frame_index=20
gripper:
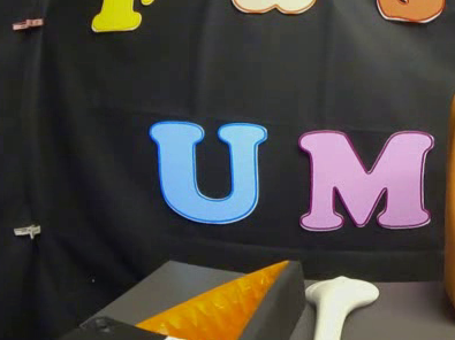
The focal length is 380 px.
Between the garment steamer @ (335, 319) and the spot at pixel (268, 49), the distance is 74 centimetres.
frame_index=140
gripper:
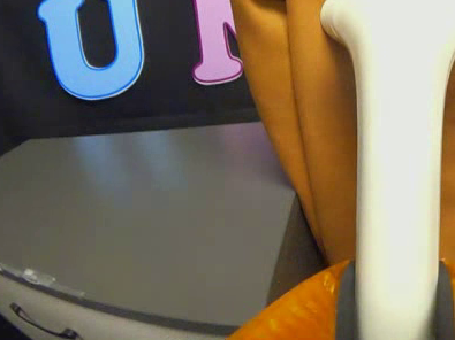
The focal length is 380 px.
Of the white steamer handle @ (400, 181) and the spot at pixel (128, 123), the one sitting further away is the spot at pixel (128, 123).
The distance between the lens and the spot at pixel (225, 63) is 79 centimetres.
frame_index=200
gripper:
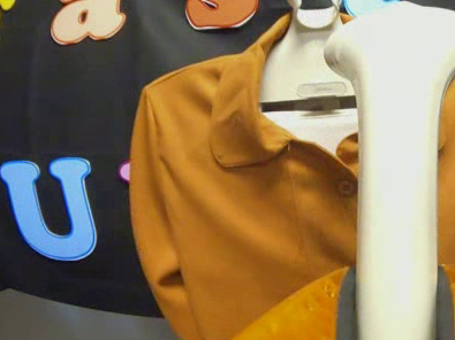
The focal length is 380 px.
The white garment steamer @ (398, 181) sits 12 centimetres from the camera.
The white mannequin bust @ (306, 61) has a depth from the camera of 36 centimetres.
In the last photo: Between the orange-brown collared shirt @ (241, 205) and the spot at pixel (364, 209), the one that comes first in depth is the spot at pixel (364, 209).
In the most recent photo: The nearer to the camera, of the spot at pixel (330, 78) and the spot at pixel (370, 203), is the spot at pixel (370, 203).
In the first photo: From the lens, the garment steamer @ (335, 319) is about 48 centimetres away.
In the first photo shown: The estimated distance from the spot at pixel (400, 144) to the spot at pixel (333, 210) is 27 centimetres.
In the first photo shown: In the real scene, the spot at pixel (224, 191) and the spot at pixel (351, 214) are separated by 34 centimetres, point to point.
